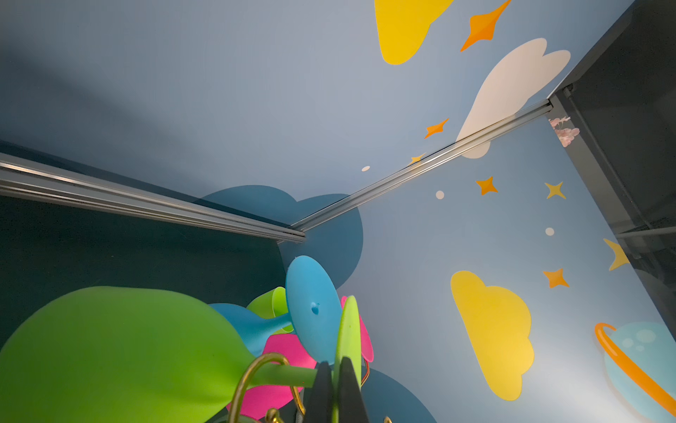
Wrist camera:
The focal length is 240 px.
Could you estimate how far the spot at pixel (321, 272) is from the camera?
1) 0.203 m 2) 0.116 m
1)
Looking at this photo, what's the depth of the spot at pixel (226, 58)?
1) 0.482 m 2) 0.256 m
2)
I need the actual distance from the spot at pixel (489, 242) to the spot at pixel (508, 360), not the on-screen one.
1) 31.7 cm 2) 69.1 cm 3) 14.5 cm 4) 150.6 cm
1)
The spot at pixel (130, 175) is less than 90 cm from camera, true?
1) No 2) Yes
2)
